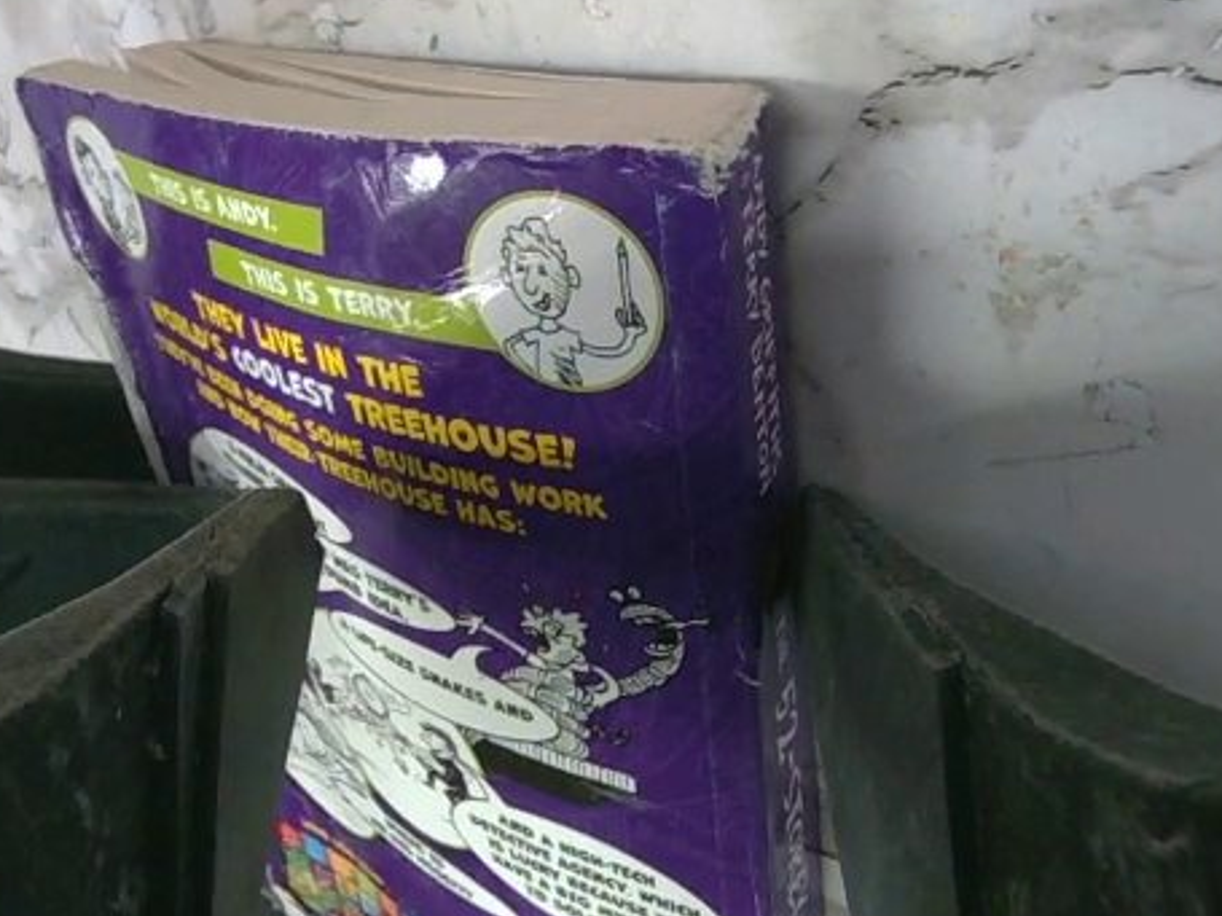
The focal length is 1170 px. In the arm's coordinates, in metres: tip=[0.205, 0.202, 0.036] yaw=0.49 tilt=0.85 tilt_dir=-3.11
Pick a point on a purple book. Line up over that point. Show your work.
Purple book: at (428, 261)
Going straight down, the gripper lands at: (548, 512)
Gap right in the picture ≈ -0.008 m
Gap up in the picture ≈ 0.037 m
Picture right, in the arm's axes = (cos(yaw), sin(yaw)) = (cos(0.49), sin(0.49)) = (0.882, 0.471)
Picture up, in the arm's axes = (-sin(yaw), cos(yaw)) = (-0.471, 0.882)
Move = gap right × picture right + gap up × picture up = -0.008 × (0.882, 0.471) + 0.037 × (-0.471, 0.882) = (-0.024, 0.029) m
Target = tip + move = (0.205, 0.202) + (-0.024, 0.029) = (0.181, 0.231) m
Length of the move = √((-0.024)² + 0.029²) = 0.038 m
Lined up to begin with (within 0.02 m)? 0.038 ≥ 0.02, so no
